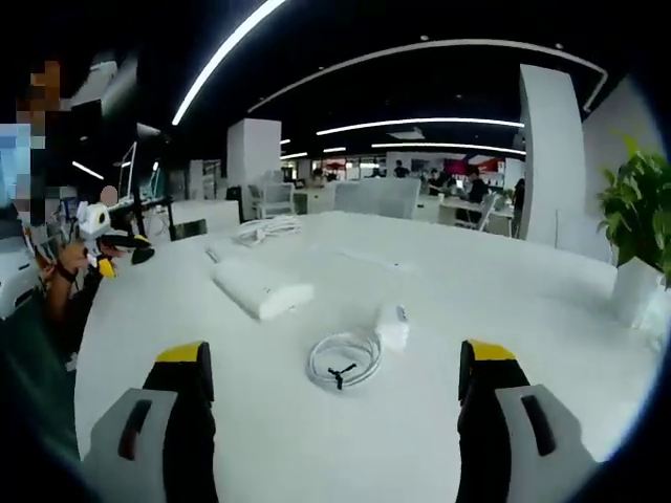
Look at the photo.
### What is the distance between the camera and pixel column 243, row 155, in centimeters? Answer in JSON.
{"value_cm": 419.9}

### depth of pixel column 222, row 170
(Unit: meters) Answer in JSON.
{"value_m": 5.043}

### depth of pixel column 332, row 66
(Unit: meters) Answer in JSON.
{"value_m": 2.360}

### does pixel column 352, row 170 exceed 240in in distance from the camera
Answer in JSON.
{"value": false}

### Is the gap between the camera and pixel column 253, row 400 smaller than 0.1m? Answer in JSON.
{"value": false}

